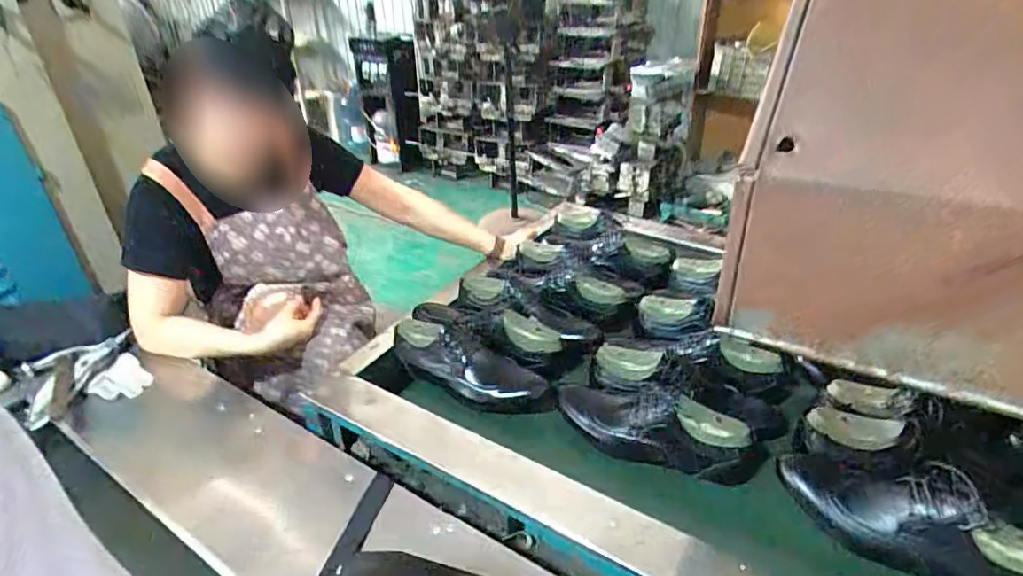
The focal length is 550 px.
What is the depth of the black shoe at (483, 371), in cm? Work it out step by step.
Edge pixels: (397, 324), (550, 409)
Actual size across the line of sight: about 29.3 cm
Size in pixels = sqrt((550 - 397)^2 + (409 - 324)^2) = 175 px
Distance from the camera = focal length * actual size / size in pixels = 550 * 29.3 / 175 = 92.1 cm
